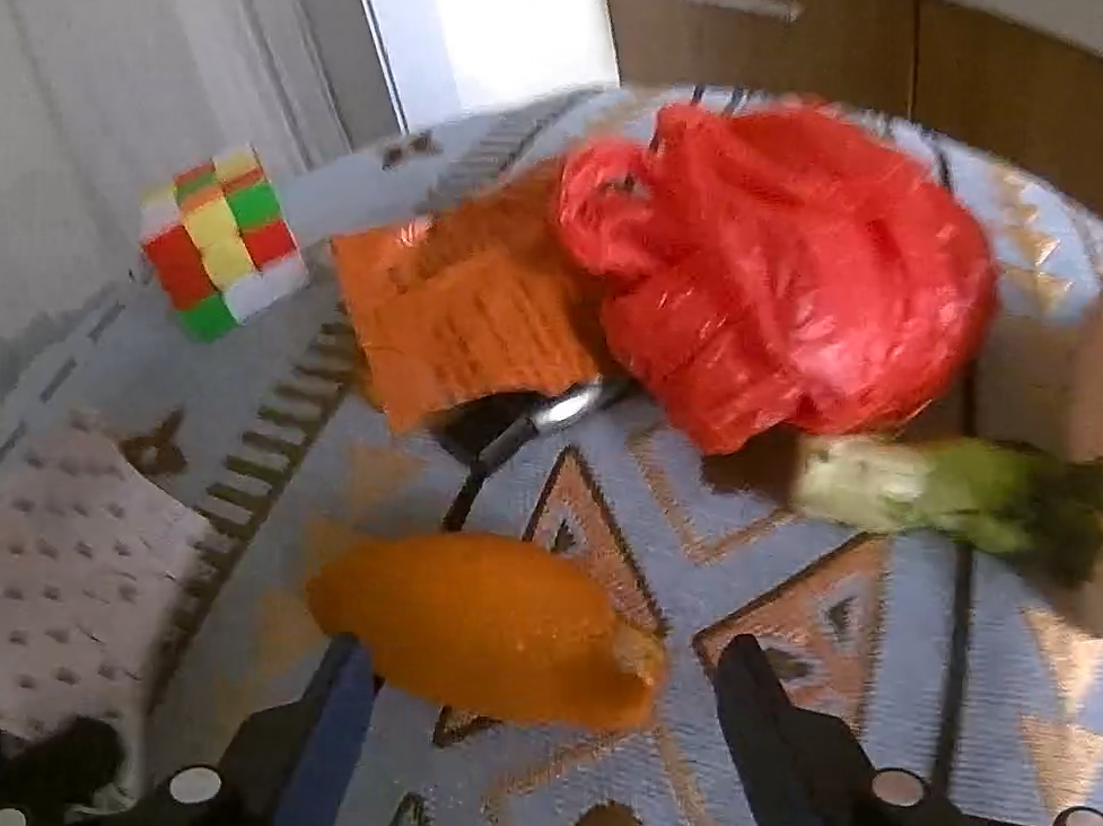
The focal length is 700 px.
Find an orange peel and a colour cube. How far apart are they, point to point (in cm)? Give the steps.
Orange peel: pixel (486, 631), depth ≈ 13.5 cm
Colour cube: pixel (220, 258), depth ≈ 23.7 cm
Offset across the image ≈ 16.3 cm
Depth offset = 23.7 - 13.5 = 10.2 cm
Total distance = √(offset across the image² + depth offset²) = √(16.3² + 10.2²) = 19.2 cm
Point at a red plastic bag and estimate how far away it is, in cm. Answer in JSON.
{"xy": [779, 281], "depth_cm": 13.7}
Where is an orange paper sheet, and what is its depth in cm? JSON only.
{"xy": [463, 315], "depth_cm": 18.1}
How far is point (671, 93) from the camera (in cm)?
34.9
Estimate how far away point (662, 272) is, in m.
0.153
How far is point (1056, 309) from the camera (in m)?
0.186
